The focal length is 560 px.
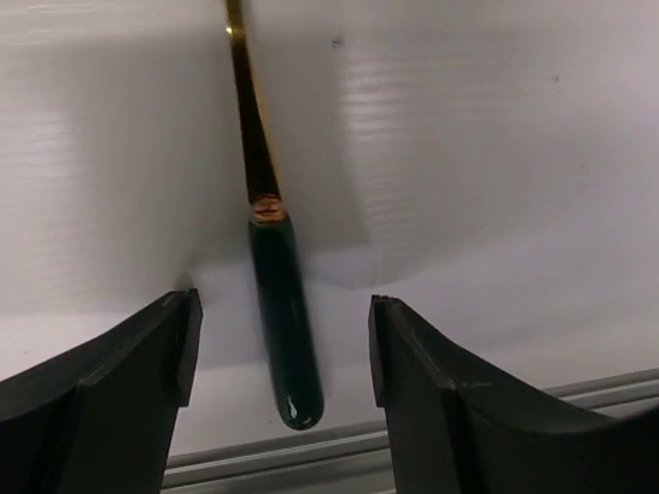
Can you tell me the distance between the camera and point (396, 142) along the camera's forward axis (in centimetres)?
13.4

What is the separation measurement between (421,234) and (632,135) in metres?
0.060

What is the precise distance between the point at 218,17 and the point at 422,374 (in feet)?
0.253

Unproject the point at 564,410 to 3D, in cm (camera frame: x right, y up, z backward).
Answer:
(3.1, -2.2, -7.6)

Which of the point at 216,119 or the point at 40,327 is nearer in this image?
the point at 216,119

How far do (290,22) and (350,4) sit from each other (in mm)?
12

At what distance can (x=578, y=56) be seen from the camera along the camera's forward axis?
0.130 meters

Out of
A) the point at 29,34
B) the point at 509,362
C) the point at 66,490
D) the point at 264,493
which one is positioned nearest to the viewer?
the point at 66,490

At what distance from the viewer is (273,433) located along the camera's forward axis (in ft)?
0.640

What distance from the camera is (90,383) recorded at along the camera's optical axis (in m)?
0.084

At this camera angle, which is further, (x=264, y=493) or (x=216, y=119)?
(x=264, y=493)

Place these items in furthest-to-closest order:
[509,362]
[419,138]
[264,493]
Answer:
[264,493] → [509,362] → [419,138]

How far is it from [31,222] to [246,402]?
8.9cm

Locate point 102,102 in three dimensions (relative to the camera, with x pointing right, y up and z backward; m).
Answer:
(-0.047, 0.030, -0.113)

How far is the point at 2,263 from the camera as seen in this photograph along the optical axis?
0.429 ft

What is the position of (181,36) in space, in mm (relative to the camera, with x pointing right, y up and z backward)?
(-29, 42, -108)

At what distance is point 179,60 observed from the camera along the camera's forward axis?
11.1 centimetres

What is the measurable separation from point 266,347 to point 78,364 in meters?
0.074

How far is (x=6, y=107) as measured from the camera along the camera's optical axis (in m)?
0.109

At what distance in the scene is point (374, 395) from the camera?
19.2cm

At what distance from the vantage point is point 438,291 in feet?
0.550

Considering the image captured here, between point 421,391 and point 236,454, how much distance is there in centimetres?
12.6
